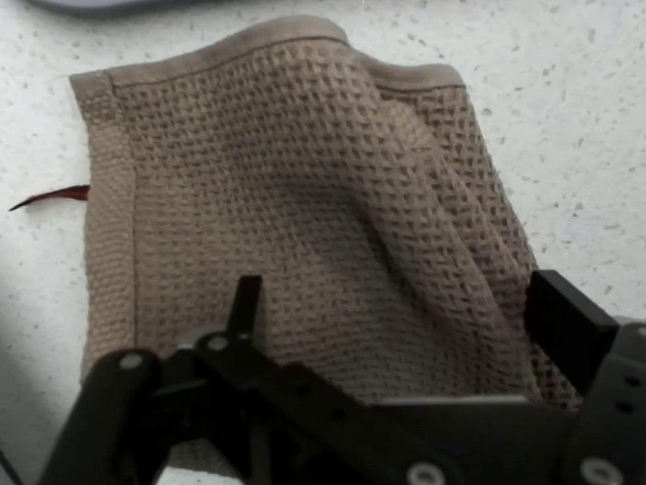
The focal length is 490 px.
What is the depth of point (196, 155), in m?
0.181
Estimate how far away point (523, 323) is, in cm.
15.7
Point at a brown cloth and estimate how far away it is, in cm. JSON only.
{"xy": [294, 169], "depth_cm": 15.7}
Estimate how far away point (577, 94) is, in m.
0.164
